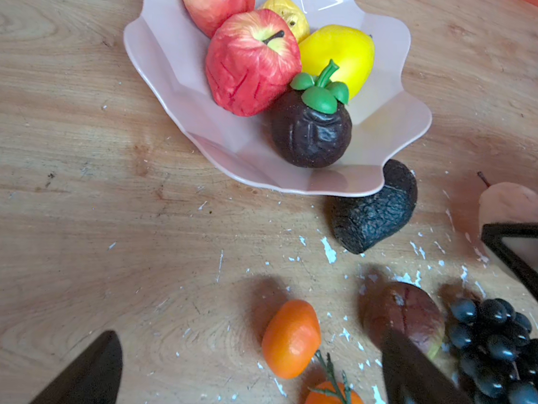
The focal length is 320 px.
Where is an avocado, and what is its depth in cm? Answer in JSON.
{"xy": [369, 217], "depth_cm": 23.8}
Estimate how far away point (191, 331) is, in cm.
20.6
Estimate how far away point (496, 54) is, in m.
0.485
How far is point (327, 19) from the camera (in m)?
0.319
